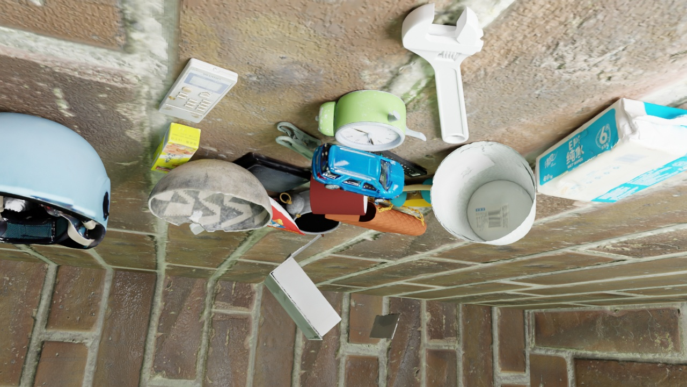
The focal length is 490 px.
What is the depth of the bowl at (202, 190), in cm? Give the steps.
Edge pixels: (148, 198), (270, 198)
Physical span ≈ 18.0 cm
Span in the image = 270 - 148 = 122 px
Depth = focal length · physical span / span in the image = 490 · 18.0 / 122 = 72.3 cm
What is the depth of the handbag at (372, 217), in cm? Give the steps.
Edge pixels: (325, 214), (417, 235)
Physical span ≈ 17.2 cm
Span in the image = √((417 - 325)² + (235 - 214)²) = 94 px
Depth = focal length · physical span / span in the image = 490 · 17.2 / 94 = 89.7 cm
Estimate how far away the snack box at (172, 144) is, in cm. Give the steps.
Edge pixels: (189, 126), (164, 173)
Physical span ≈ 7.7 cm
Span in the image = √((189 - 164)² + (173 - 126)²) = 53 px
Depth = focal length · physical span / span in the image = 490 · 7.7 / 53 = 71.2 cm
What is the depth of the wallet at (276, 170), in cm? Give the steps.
Edge pixels: (233, 161), (306, 183)
Physical span ≈ 12.3 cm
Span in the image = √((306 - 233)² + (183 - 161)²) = 76 px
Depth = focal length · physical span / span in the image = 490 · 12.3 / 76 = 79.3 cm
